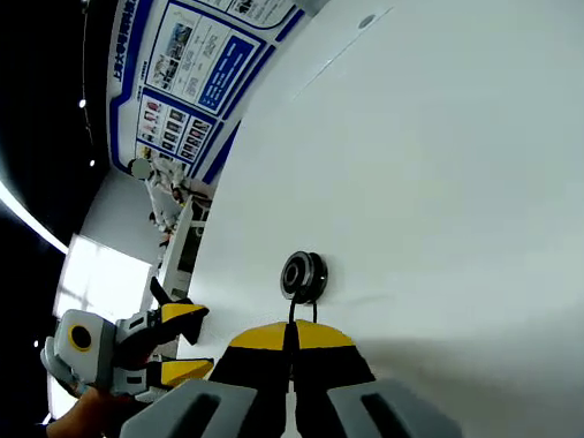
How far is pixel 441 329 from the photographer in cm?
9.6

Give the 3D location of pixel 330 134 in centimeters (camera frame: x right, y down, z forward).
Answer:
(4.4, -9.8, 26.9)

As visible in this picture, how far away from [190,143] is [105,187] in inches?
87.81

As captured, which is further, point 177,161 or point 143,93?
point 177,161

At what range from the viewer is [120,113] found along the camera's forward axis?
2.507 m

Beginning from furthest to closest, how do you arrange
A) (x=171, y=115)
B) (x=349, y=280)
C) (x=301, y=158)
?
(x=171, y=115)
(x=301, y=158)
(x=349, y=280)

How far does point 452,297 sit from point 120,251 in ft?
14.907

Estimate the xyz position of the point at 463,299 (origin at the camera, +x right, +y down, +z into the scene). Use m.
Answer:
(0.083, 0.040, 0.093)

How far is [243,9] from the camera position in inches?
57.37

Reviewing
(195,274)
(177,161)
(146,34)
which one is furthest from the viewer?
(177,161)

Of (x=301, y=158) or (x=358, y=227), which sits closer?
(x=358, y=227)

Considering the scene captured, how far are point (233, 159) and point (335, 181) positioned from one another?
605 mm

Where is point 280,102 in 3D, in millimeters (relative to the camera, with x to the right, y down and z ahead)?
(-28, -280, 537)

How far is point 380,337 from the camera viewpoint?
12.6cm

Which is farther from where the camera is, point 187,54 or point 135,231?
point 135,231

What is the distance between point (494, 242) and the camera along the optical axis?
0.087 meters

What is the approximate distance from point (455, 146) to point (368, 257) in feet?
0.309

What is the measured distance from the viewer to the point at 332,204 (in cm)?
21.8

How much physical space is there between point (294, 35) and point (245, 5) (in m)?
0.517

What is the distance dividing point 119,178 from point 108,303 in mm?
2326

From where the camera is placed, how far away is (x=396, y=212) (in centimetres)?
15.1

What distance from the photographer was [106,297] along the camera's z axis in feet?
9.948

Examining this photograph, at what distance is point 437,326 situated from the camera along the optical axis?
0.099m
